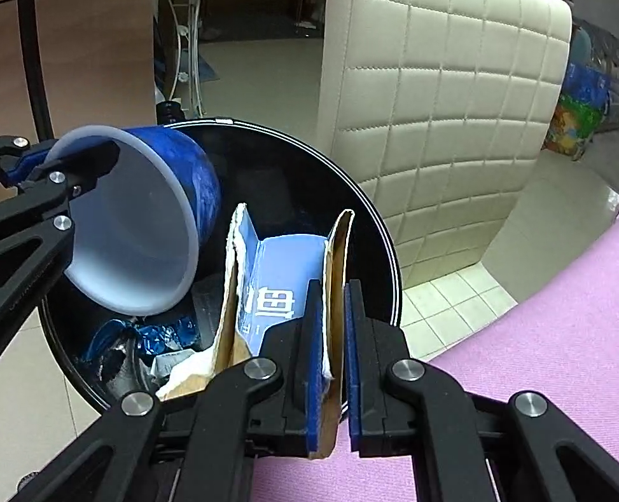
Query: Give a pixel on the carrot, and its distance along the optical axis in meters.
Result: Not in the image.
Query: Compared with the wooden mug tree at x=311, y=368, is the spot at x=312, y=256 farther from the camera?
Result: Can't see any wooden mug tree.
